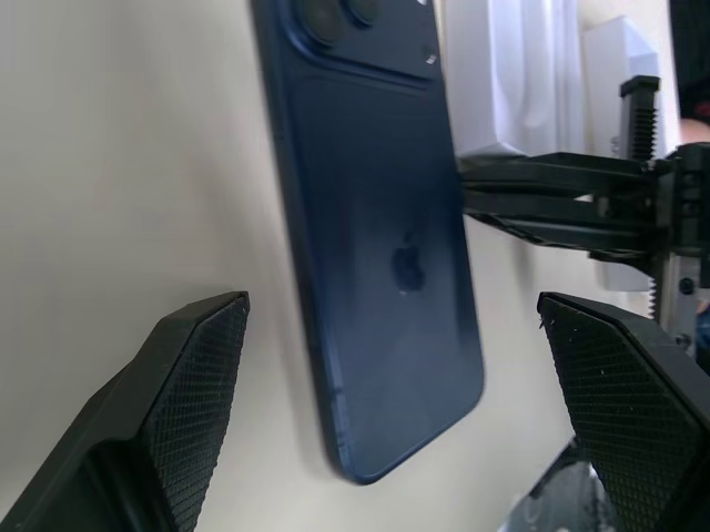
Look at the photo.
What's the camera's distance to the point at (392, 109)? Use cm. 13.9 cm.
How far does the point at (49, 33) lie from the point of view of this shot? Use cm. 8.1 cm.
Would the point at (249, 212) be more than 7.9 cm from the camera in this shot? Yes.
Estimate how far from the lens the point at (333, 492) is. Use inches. 4.7 in.
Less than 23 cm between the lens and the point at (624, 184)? Yes.
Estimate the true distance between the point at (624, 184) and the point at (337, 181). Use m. 0.116 m.
